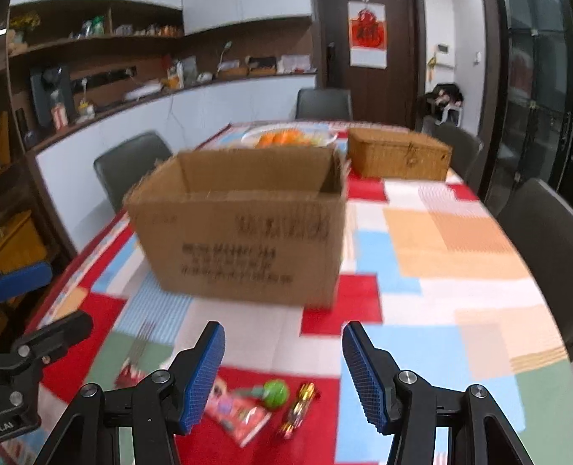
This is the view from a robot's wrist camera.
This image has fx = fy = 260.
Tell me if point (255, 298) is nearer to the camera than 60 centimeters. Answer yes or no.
Yes

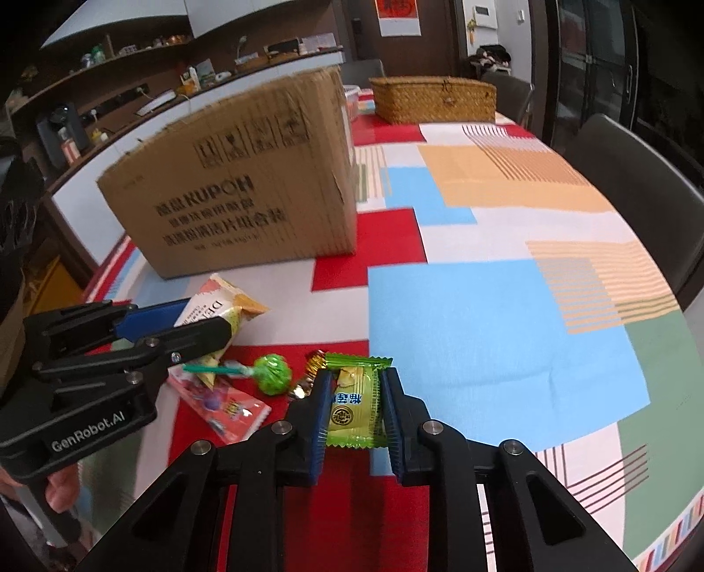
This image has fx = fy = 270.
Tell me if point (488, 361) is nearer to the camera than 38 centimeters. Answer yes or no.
Yes

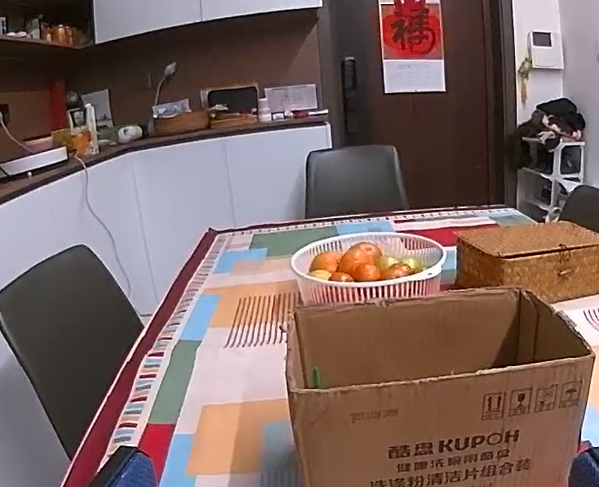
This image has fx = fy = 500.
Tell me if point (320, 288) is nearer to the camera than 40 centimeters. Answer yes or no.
No

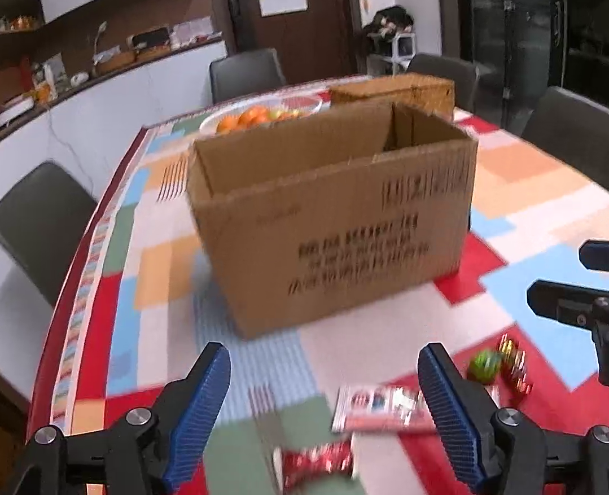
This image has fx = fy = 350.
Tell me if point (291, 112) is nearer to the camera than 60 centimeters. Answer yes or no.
No

